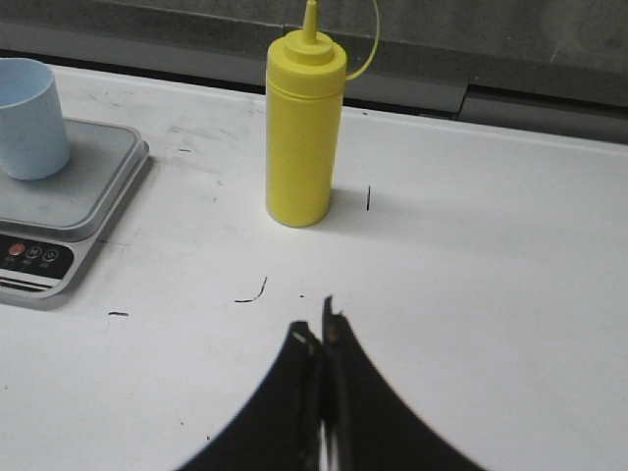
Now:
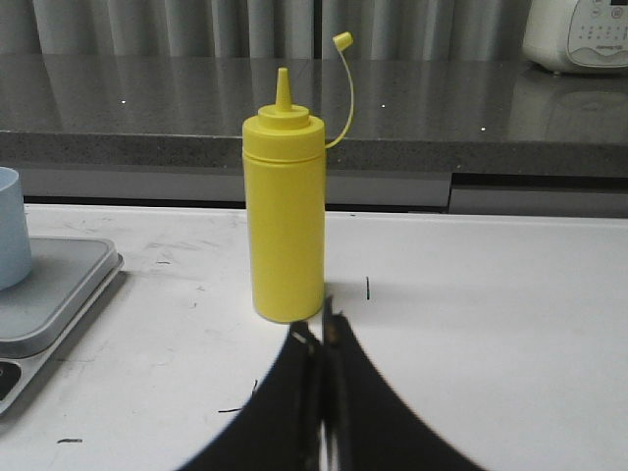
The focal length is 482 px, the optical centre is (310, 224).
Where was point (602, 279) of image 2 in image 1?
[580, 208]
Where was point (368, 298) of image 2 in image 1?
[367, 209]
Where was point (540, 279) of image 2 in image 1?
[524, 203]
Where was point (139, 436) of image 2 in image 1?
[173, 315]
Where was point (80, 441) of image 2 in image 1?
[126, 314]
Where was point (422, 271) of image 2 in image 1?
[420, 184]
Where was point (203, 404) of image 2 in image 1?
[223, 294]
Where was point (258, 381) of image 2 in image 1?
[267, 277]
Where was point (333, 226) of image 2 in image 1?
[344, 124]
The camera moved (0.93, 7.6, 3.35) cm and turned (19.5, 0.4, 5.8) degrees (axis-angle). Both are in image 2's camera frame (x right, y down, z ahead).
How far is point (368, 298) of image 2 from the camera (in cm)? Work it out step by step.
Match in image 1: (367, 209)
Lens distortion: small
Corrected for the turn = (367, 209) rotated by (-19.5, -0.4, -5.8) degrees = (373, 372)
Parallax in y = 372 - 298 = 74 px
Pixels from centre = 372 - 224 = 148 px
Depth = (focal length * move down - pixels from centre * move ahead) / parallax = (482 * 7.6 - 148 * 3.35) / 74 = (3663.2 - 495.8) / 74 = 3167.4 / 74 = 42.8 cm
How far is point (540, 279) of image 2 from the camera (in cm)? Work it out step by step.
Match in image 1: (524, 203)
Lens distortion: small
Corrected for the turn = (524, 203) rotated by (-19.5, -0.4, -5.8) degrees = (533, 348)
Parallax in y = 348 - 279 = 69 px
Pixels from centre = 348 - 224 = 124 px
Depth = (focal length * move down - pixels from centre * move ahead) / parallax = (482 * 7.6 - 124 * 3.35) / 69 = (3663.2 - 415.4) / 69 = 3247.8 / 69 = 47.1 cm
